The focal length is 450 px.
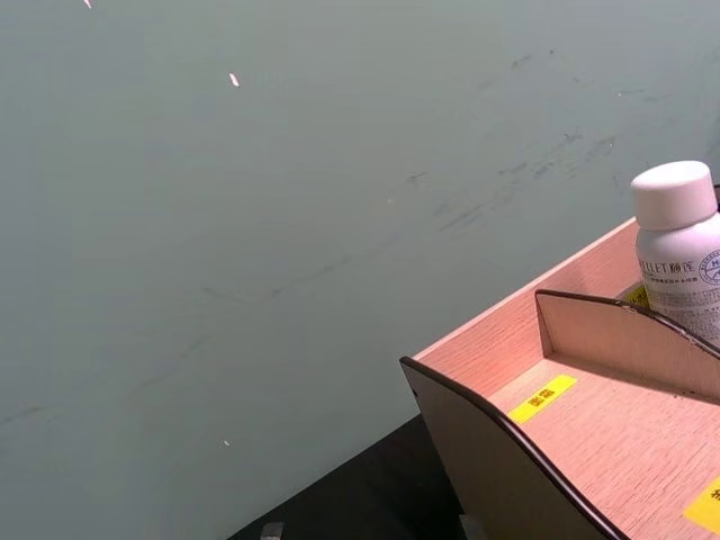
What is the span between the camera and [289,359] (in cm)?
40.4

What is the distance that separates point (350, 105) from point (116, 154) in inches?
7.57

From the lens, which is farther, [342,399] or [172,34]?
[342,399]

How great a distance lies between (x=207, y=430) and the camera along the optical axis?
1.280ft

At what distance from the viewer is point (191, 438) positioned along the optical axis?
38.7 centimetres

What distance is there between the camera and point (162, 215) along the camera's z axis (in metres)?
0.35

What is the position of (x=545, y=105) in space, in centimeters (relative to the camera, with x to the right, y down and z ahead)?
(18.5, -15.9, 44.4)

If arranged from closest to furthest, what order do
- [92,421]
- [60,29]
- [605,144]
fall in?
[60,29]
[92,421]
[605,144]

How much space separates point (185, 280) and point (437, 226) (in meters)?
0.23

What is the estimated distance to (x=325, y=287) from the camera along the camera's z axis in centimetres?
40.4

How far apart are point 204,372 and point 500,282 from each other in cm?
30.0

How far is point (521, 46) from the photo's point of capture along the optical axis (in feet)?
1.40

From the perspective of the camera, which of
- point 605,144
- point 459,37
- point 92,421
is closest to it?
point 92,421

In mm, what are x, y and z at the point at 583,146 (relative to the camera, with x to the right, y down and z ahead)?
(234, -123, 466)

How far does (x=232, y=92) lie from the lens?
0.35 metres

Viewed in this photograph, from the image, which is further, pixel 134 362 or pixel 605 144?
pixel 605 144

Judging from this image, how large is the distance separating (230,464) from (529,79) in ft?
1.52

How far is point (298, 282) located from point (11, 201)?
222 millimetres

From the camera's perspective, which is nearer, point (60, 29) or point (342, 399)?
point (60, 29)

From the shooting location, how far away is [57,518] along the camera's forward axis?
363 mm

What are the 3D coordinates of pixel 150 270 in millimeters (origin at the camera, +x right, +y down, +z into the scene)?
(-171, 6, 356)

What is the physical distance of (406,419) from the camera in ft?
1.47

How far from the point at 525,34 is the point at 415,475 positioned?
1.375 ft
